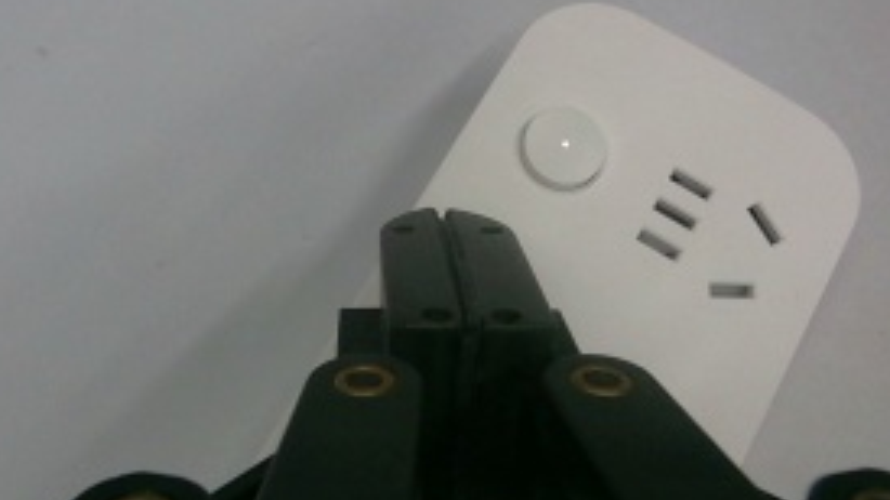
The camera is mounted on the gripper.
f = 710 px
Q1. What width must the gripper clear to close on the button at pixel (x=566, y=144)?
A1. roughly 1.5 centimeters

